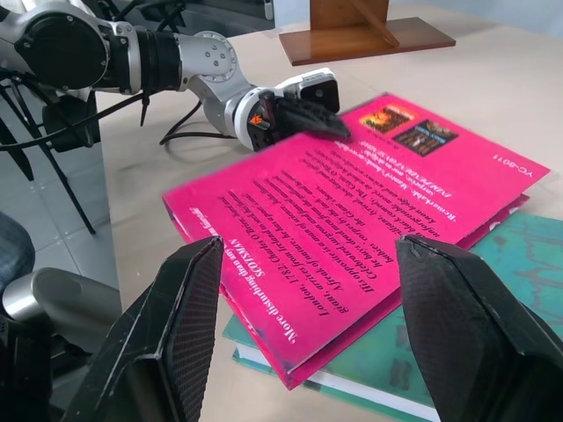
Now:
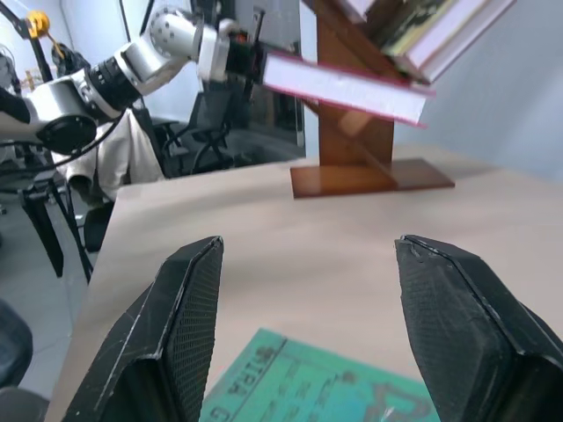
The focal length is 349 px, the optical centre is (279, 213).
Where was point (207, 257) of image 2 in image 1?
on the gripper
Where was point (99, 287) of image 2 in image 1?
[113, 166]
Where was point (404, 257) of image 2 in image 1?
on the gripper
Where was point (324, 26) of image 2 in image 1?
out of view
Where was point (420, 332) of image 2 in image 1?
on the gripper
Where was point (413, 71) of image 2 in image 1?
out of view
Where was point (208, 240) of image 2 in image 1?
on the gripper
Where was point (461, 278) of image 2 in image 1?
on the gripper
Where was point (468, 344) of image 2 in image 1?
on the gripper
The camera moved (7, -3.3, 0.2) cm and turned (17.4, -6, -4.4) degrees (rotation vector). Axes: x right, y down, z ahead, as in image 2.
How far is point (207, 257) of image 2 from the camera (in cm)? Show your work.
Same point in image 1: it moves with the camera, so can't triangulate
Depth: about 8.7 cm
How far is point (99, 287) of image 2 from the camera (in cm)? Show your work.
Same point in image 1: (113, 166)
Lens distortion: small
Without the rotation = (113, 166) rotated by (-17.4, 6, 4.4) degrees = (156, 262)
Shift in x = 156 - 99 = 57 px
Pixels from centre = 156 - 279 = -123 px
Depth = (focal length * move right - pixels from centre * move ahead) / shift = (349 * 7 - (-123) * 0.2) / 57 = (2443 - (-24.6)) / 57 = 2467.6 / 57 = 43.3 cm
